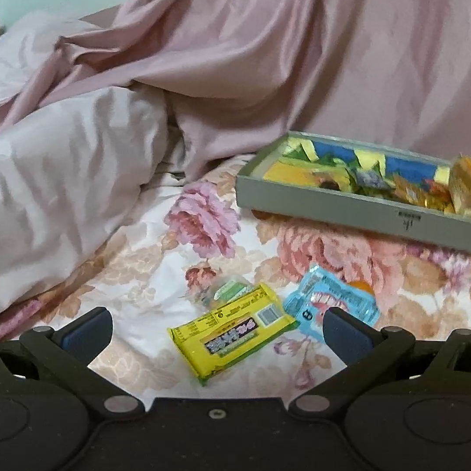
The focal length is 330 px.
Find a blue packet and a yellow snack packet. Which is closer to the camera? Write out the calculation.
Blue packet: pixel (319, 292), depth ≈ 30.1 cm
Yellow snack packet: pixel (232, 331), depth ≈ 27.2 cm
Comparison: 27.2 < 30.1
Closer to the camera: yellow snack packet
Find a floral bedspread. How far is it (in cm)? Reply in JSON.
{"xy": [183, 236], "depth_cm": 38.9}
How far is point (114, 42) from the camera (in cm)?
45.8
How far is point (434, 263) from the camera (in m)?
0.293
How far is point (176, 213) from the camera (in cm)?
41.2
